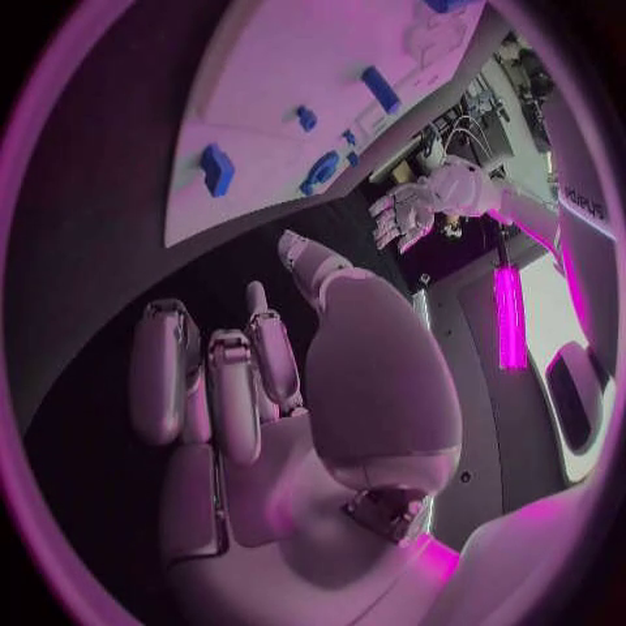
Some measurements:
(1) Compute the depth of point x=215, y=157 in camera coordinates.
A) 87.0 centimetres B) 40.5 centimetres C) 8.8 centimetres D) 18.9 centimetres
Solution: C) 8.8 centimetres
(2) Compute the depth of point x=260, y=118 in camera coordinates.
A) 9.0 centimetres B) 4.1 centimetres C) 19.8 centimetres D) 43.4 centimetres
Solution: A) 9.0 centimetres
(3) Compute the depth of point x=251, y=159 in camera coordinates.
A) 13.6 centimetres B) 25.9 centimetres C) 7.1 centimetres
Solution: A) 13.6 centimetres
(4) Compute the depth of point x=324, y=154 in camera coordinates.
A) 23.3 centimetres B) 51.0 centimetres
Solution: A) 23.3 centimetres
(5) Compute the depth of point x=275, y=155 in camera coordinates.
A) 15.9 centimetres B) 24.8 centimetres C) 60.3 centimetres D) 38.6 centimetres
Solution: A) 15.9 centimetres
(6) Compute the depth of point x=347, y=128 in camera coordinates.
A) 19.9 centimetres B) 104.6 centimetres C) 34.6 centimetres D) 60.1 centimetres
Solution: A) 19.9 centimetres
